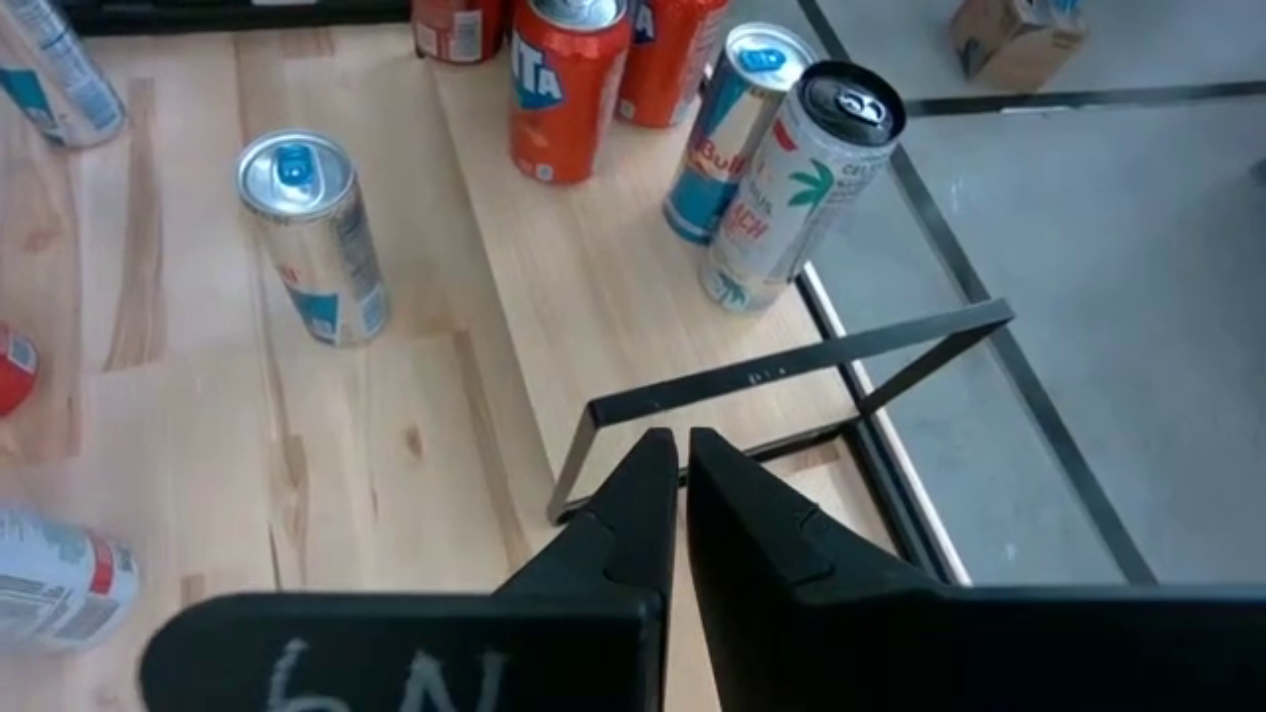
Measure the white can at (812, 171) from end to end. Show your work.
Physical span ≈ 15.5 cm
Edge pixels: (735, 311), (868, 70)
Span in pixels = √((868 − 735)² + (311 − 70)²) = 275 px
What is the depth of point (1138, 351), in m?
1.67
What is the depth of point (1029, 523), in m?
1.38
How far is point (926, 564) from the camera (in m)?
0.40
